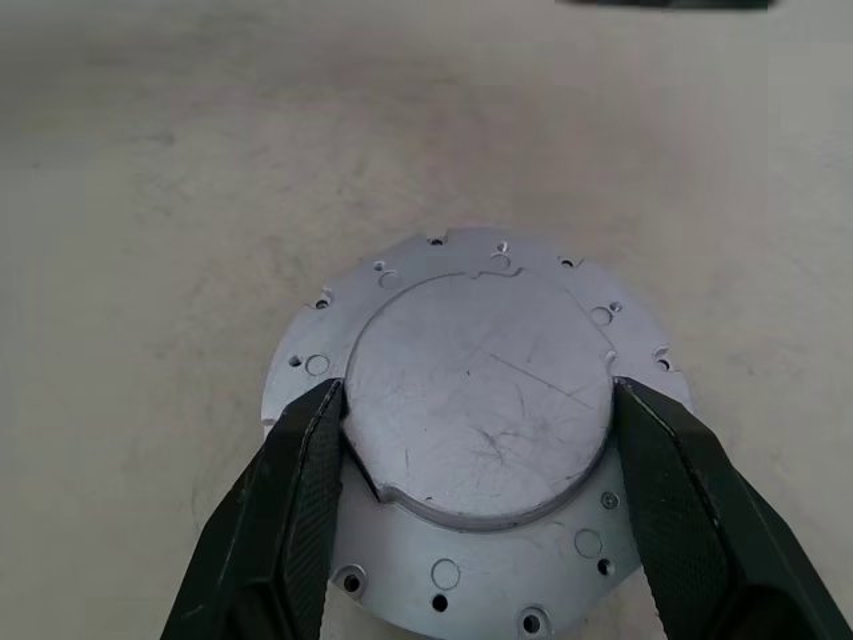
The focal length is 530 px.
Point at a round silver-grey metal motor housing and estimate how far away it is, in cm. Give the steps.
Position in the image: (477, 343)
Endpoints: (271, 369), (622, 484)
Size in the image = √((622 - 271)² + (484 - 369)²) = 369 px
Real size ≈ 7.2 cm
Depth = focal length · real size / size in the image = 530 · 7.2 / 369 = 10.3 cm
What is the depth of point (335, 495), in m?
0.092
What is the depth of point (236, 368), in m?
0.149
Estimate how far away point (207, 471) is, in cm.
13.4
